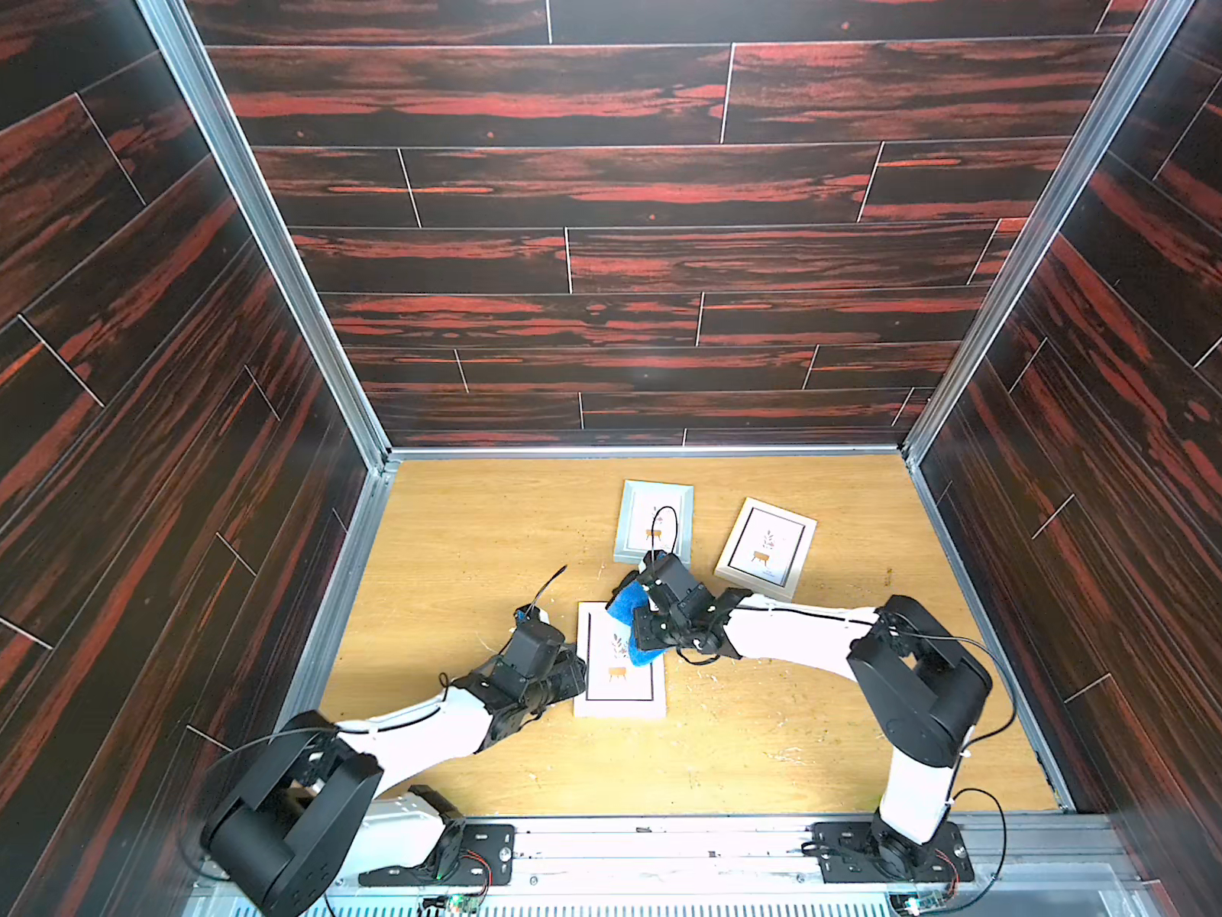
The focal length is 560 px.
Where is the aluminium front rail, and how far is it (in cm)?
(594, 866), 75.1 cm
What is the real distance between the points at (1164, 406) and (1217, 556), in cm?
18.8
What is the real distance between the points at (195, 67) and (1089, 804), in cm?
156.4
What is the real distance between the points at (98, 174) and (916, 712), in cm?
97.5
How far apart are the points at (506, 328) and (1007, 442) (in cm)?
90.1
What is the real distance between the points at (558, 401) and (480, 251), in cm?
33.0
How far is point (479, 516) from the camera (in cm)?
113.2
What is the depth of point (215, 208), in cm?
78.1
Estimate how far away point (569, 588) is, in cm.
101.7
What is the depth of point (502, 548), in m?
1.079
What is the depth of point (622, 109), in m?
0.746
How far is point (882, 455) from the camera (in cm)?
122.8
